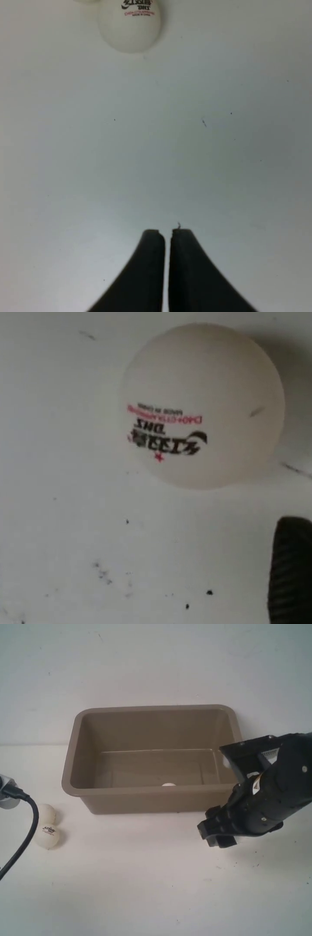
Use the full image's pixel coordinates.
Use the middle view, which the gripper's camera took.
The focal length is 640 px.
How about the white ball at column 203, row 396, does it exceed 9.5 cm across?
A) No
B) Yes
=> A
Please report the distance between the lens and the white ball at column 203, row 396.
A) 14 cm
B) 20 cm
=> A
